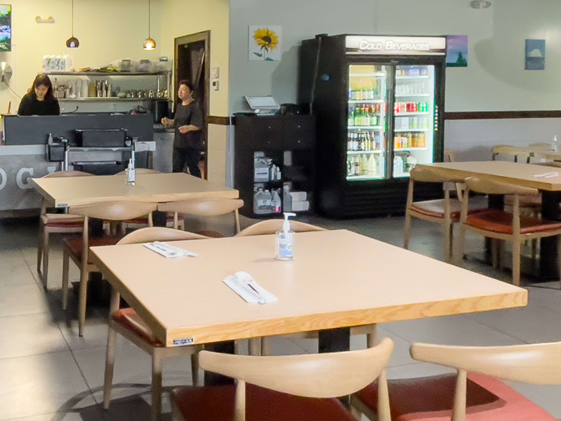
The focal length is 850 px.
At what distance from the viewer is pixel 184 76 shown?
37.5 feet

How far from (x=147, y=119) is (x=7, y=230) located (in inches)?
69.1

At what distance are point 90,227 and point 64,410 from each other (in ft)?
7.78

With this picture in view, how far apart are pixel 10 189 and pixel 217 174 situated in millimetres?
2423

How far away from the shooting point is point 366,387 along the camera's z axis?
2.48 meters

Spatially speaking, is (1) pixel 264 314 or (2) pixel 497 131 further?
(2) pixel 497 131

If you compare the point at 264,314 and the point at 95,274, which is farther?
the point at 95,274

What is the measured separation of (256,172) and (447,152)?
2158 mm

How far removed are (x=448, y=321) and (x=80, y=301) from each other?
83.5 inches

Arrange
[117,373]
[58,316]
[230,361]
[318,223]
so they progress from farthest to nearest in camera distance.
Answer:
[318,223], [58,316], [117,373], [230,361]

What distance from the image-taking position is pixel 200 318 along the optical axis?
7.57ft

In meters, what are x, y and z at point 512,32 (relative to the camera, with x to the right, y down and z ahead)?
(2.87, -2.20, 10.62)

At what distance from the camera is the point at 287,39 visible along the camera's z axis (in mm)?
9575

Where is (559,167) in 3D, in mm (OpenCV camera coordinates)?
(2251, -343, 6897)

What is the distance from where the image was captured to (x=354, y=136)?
30.5 ft

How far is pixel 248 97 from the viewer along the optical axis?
9367 millimetres

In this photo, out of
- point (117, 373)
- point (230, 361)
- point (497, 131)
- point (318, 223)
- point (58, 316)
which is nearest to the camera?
point (230, 361)

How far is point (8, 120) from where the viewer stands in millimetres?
8294

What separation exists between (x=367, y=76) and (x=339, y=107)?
57cm

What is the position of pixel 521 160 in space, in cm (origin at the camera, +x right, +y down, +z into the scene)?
(296, -62, 1052)

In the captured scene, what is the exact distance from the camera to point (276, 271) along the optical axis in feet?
9.67

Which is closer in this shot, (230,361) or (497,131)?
(230,361)

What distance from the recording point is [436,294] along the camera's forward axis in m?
2.59
